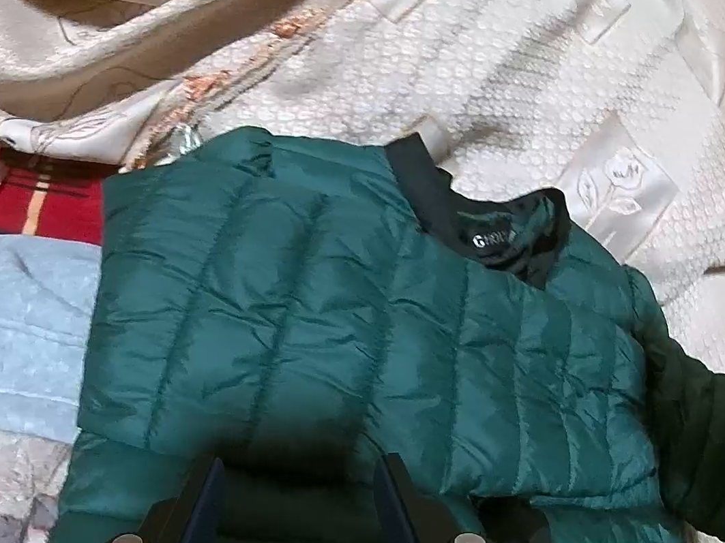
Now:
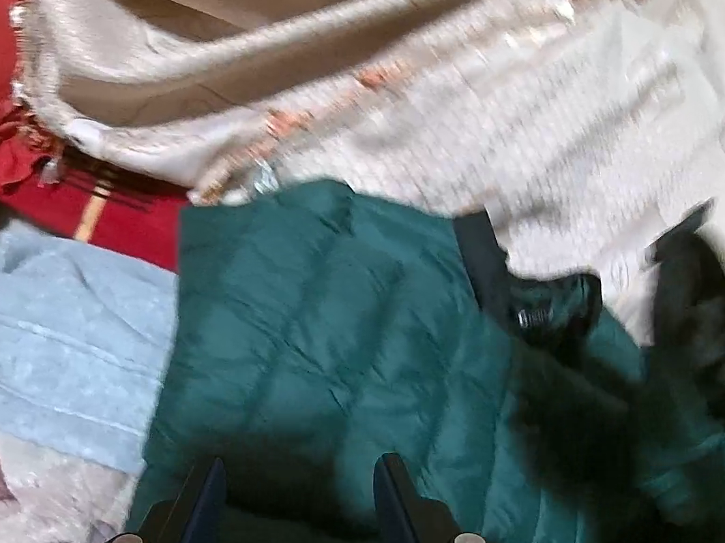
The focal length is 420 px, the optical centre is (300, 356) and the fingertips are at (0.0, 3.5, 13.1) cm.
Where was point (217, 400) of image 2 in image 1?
[136, 354]
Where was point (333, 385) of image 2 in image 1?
[255, 323]
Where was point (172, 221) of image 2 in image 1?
[99, 197]
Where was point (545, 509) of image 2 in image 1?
[528, 441]
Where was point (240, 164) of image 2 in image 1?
[162, 132]
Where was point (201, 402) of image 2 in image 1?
[121, 358]
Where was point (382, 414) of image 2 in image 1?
[313, 347]
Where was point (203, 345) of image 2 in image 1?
[119, 301]
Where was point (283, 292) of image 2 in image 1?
[196, 239]
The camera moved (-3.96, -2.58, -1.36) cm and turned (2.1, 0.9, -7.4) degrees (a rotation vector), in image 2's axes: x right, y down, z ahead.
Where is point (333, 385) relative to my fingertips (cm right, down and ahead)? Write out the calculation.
Match in image 1: (255, 323)
Lens distortion: small
With the camera's turn undone = (255, 323) rotated by (-2.1, -0.9, 7.4) degrees = (252, 332)
Shift in x = 252 - 333 = -81 px
Pixels from centre = 252 - 300 = -48 px
Depth = (focal length · move right - pixels from centre · move ahead) / shift = (420 · (-3.96) - (-48) · (-1.36)) / (-81) = (-1663.2 - 65.28) / (-81) = -1728.48 / (-81) = 21.3 cm
Right of the camera = (x - centre x) · depth / focal length = (333 - 300) · 21.3 / 420 = 1.7 cm
Down from the camera = (y - centre y) · depth / focal length = (385 - 356) · 21.3 / 420 = 1.5 cm
Offset = (right, down, depth) - fingertips = (1.7, 1.5, 21.3) - (0.0, 3.5, 13.1) = (1.7, -2.0, 8.2) cm
Between the fingers? no
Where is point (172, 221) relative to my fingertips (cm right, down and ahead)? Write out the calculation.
Match in image 1: (99, 197)
Lens distortion: too large to triangulate
Depth ≈ 31.2 cm
Right of the camera ≈ -10.3 cm
Down from the camera ≈ -10.8 cm
Offset = (right, down, depth) - fingertips = (-10.3, -10.8, 31.2) - (0.0, 3.5, 13.1) = (-10.3, -14.3, 18.1) cm
Between the fingers? no
